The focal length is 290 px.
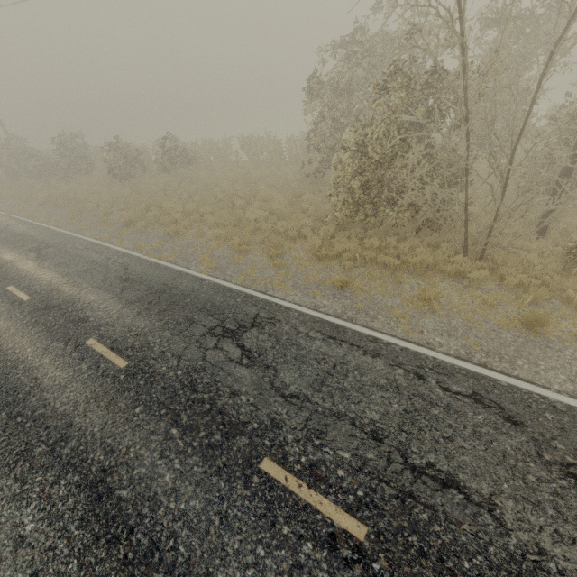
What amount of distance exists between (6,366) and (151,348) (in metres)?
3.74

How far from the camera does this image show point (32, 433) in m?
5.70

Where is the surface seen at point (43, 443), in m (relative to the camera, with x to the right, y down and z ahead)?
(-4.67, 2.95, 5.50)

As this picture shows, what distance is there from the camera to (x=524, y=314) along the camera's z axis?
274 inches

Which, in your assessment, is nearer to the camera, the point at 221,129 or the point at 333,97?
the point at 333,97

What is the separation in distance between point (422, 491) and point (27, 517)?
6.11m

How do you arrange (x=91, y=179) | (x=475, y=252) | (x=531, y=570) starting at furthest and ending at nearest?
(x=91, y=179) → (x=475, y=252) → (x=531, y=570)

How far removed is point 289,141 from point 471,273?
789 inches

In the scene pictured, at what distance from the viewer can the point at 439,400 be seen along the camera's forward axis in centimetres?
527

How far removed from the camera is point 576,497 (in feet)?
12.9

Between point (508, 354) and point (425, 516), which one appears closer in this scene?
point (425, 516)

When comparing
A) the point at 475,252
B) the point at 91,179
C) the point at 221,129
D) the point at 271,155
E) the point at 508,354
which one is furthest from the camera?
the point at 221,129

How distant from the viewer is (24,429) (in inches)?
228

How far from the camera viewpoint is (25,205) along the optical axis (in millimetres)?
20266

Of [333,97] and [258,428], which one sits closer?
[258,428]

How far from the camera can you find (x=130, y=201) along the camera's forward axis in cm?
1739

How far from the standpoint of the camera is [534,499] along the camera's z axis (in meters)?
3.96

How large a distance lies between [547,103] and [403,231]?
109 ft

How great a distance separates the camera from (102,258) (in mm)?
11617

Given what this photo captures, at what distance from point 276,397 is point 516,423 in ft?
13.5

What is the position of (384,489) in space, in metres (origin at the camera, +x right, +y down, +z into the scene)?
(1.41, 2.95, 4.24)

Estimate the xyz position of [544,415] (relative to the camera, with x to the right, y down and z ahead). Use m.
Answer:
(4.34, 2.14, 4.88)

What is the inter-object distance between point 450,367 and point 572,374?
2.26m
